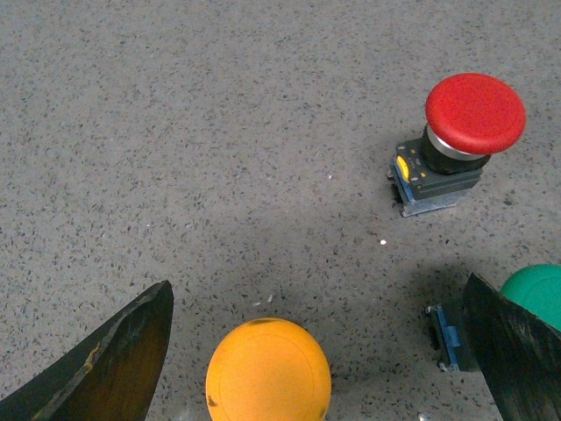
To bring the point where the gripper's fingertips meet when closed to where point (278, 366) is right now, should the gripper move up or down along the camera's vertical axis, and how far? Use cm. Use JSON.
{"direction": "down", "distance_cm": 2.4}

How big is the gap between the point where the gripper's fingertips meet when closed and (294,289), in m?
0.089

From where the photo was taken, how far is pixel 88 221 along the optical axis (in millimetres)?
212

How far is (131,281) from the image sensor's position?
0.642 feet

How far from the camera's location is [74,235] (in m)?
0.209

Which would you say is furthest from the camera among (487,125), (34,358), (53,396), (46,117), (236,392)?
(46,117)

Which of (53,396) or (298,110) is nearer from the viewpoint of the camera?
(53,396)

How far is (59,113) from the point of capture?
0.247 metres

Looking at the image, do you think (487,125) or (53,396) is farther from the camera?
(487,125)

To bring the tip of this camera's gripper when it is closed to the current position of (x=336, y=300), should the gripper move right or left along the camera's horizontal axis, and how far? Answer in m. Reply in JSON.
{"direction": "right", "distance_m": 0.021}

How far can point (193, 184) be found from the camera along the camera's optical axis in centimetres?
21.8

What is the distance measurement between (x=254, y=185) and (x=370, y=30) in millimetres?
154

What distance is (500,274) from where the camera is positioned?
185 millimetres

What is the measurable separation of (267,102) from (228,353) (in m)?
0.178

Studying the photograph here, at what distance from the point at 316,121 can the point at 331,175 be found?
0.138ft

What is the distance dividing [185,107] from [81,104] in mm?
77

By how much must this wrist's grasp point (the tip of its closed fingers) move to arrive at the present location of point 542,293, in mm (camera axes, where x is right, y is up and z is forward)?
(75, -4, 9)

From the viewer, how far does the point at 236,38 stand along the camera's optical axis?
0.875 feet

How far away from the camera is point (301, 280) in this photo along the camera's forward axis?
0.191 meters

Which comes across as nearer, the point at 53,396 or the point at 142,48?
the point at 53,396

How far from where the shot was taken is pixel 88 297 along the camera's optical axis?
0.193 m

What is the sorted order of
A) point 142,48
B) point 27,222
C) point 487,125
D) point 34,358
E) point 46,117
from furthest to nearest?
point 142,48
point 46,117
point 27,222
point 34,358
point 487,125

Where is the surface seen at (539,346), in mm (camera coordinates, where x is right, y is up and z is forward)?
(54, -27, 72)

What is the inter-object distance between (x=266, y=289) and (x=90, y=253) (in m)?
0.106

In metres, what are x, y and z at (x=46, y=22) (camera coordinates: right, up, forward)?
(-0.194, 0.161, 0.288)

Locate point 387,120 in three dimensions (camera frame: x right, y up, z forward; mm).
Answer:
(70, 62, 228)

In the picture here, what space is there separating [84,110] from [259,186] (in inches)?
5.64
